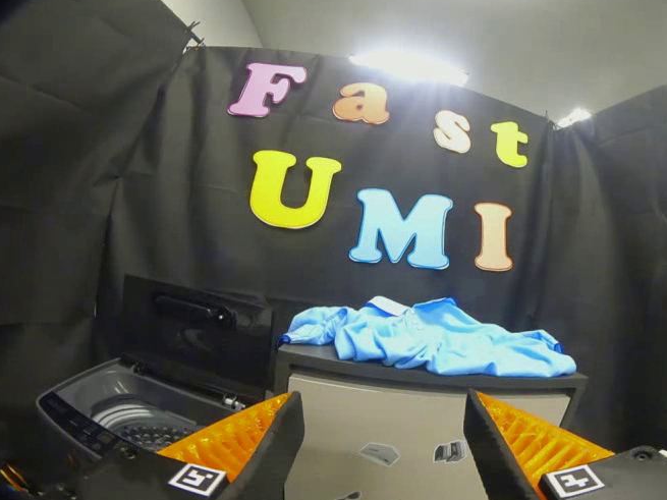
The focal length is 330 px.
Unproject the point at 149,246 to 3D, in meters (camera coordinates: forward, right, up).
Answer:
(1.011, -0.630, 0.021)

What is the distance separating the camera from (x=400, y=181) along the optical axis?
1187mm

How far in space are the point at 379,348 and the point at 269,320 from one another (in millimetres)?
277

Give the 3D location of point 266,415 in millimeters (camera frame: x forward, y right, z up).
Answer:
(126, -32, -81)

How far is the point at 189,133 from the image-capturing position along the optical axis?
1.11 meters

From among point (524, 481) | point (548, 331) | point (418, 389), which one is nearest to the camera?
point (524, 481)

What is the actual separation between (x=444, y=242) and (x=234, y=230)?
0.74m

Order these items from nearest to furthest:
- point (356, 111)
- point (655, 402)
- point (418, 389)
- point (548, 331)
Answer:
1. point (418, 389)
2. point (655, 402)
3. point (548, 331)
4. point (356, 111)

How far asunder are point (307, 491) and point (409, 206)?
1.05 m

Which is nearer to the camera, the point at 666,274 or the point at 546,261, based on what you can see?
the point at 666,274

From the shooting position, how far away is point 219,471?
0.235 feet

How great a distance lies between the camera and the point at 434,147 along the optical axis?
3.995 ft

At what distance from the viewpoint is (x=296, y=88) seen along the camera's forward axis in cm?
122.0

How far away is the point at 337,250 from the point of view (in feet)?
3.77

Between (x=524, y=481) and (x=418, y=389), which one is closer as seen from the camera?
(x=524, y=481)

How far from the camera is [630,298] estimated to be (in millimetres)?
751

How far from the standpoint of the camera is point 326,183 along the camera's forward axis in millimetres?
1188

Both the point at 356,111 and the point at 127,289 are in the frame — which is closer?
the point at 127,289

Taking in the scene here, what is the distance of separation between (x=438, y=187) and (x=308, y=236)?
522mm

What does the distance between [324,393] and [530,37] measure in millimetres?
2771

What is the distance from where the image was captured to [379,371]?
33.1cm

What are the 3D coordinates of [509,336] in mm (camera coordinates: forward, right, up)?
(425, 255, -146)

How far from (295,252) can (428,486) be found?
0.93m
